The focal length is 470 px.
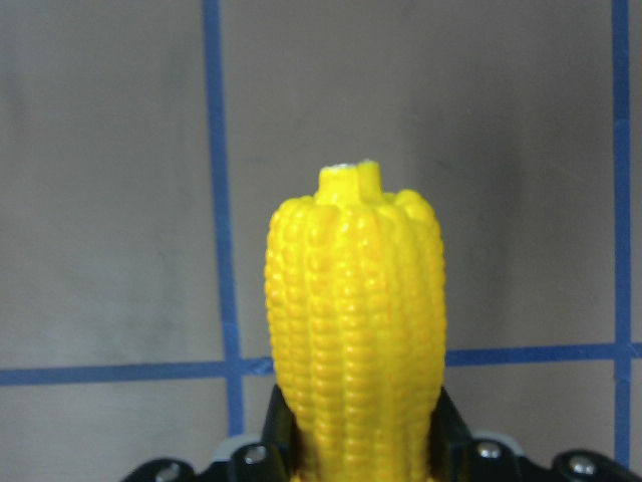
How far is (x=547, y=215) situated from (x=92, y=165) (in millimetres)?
265

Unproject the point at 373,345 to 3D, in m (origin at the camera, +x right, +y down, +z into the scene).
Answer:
(0.013, 0.026, 0.117)

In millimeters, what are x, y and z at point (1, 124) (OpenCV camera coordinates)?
(-181, -67, 261)

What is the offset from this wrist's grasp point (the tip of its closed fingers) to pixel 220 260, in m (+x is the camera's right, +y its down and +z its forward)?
(-0.071, -0.047, 0.110)

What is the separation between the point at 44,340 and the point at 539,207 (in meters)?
0.299

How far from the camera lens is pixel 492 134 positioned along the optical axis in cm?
27.0

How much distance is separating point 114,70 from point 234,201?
0.098 meters

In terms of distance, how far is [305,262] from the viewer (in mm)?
119

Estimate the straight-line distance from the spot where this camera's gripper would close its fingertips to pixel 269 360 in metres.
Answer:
0.123

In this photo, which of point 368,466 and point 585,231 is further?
point 585,231

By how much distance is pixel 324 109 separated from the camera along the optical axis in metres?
0.266

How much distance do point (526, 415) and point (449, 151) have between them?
0.544 feet

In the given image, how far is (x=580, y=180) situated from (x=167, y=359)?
265 millimetres

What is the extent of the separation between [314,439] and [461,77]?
0.720 feet

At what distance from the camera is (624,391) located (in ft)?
0.929

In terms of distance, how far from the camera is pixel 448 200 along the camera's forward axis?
27.2 cm

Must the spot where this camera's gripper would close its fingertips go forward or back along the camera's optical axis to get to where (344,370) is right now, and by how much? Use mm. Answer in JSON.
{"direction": "back", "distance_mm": 41}

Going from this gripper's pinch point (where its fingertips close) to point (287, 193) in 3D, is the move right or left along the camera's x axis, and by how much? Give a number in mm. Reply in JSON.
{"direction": "left", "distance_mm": 32}

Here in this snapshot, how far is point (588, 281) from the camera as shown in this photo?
0.278 meters

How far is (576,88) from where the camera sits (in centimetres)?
27.0

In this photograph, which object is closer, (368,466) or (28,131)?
(368,466)

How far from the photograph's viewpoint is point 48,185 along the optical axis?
264 millimetres

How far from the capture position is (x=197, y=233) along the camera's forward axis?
269 millimetres

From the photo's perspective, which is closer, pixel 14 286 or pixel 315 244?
pixel 315 244

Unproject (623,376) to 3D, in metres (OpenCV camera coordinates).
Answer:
(0.183, 0.081, 0.282)
